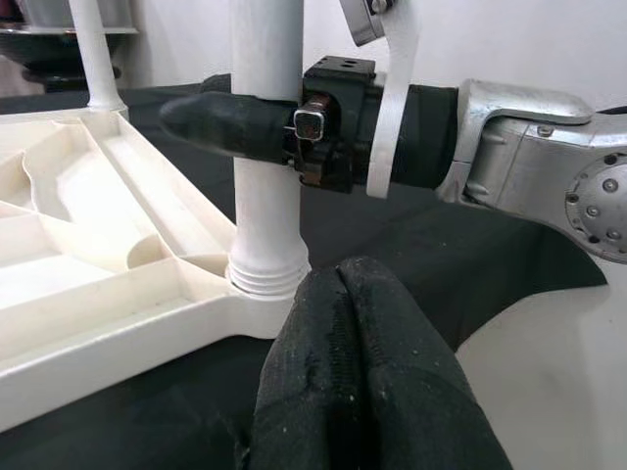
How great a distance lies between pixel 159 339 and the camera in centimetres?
19.9

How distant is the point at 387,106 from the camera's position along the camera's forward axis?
0.556ft

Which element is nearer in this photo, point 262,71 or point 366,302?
point 366,302

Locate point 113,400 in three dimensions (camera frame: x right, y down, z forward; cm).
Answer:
(-9.6, 7.9, 18.9)

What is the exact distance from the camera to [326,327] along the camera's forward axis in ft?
0.224

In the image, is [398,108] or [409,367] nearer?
[409,367]

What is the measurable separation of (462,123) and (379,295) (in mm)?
128

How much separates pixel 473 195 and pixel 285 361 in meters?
0.152

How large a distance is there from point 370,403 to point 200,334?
17.1 cm

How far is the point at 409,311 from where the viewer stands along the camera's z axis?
0.072 meters

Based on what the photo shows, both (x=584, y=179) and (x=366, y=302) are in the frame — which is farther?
(x=584, y=179)

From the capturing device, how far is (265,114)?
0.169 metres

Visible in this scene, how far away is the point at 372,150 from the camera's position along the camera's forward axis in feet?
0.576

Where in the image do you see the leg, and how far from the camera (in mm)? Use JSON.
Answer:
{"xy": [265, 59], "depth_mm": 168}

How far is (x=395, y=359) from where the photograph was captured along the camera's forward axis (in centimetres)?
6.2

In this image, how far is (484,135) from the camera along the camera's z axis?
178mm

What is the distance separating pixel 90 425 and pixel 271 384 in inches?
6.27

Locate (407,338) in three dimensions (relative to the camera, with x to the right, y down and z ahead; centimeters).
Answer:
(1.5, 1.7, 6.6)

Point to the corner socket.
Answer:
[266, 278]
